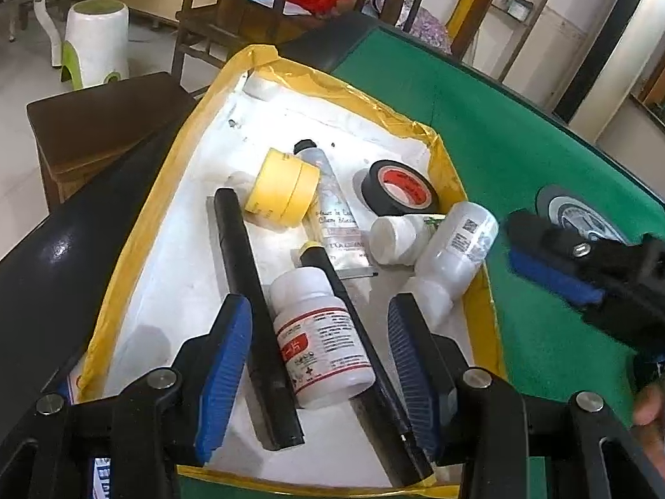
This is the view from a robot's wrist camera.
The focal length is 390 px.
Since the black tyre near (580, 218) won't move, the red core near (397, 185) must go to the right in the image to meet it.
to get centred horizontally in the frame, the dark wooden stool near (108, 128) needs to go right.
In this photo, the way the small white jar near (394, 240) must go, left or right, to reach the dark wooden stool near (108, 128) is left.
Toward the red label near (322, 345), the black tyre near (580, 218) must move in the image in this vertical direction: down.
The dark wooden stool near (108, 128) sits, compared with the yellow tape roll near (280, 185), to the left in the photo.
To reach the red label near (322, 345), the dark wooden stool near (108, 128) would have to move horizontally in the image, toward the right.
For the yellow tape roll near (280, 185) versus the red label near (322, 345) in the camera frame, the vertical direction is up.
